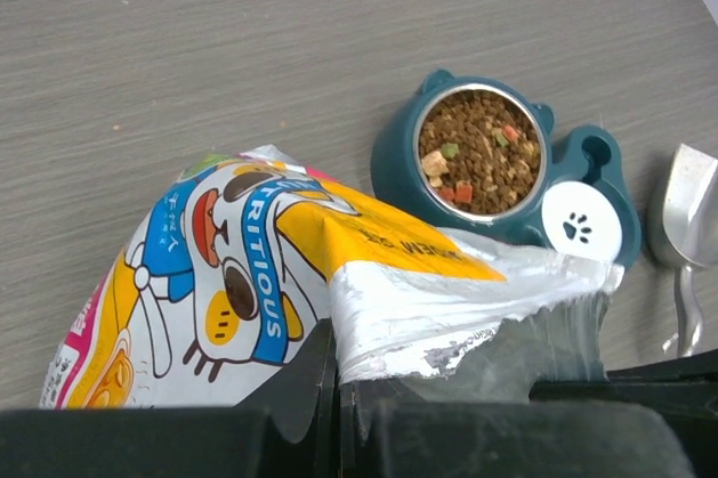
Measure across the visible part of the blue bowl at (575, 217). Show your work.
Actual size ≈ 24.5 cm
Edge pixels: (381, 133), (625, 190)
Apparent size = √((625 − 381)² + (190 − 133)²) = 251 px
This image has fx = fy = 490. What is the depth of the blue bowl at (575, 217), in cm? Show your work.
Distance = focal length × actual size / apparent size = 490 × 24.5 / 251 = 47.8 cm
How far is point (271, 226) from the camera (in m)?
0.17
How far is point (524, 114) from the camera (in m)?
0.43
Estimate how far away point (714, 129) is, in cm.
57.0
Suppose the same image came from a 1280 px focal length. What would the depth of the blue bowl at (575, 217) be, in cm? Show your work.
Distance = focal length × actual size / apparent size = 1280 × 24.5 / 251 = 124.9 cm
